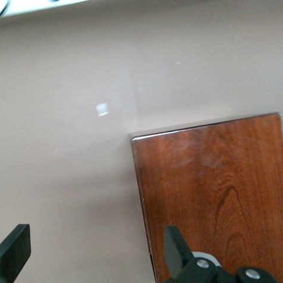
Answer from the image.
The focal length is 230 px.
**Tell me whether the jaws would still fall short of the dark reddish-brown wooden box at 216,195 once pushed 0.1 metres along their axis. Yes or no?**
yes

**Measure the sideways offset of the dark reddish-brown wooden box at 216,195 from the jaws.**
19.2 centimetres right, approximately.

